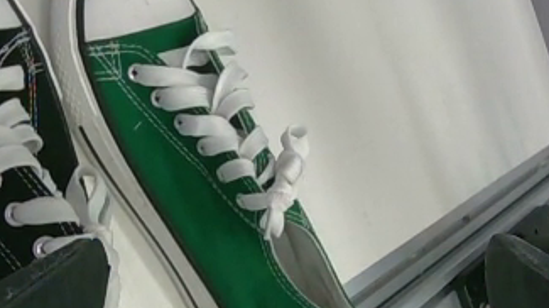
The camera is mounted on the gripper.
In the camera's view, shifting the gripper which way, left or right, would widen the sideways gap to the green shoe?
right
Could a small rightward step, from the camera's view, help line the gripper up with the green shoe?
no
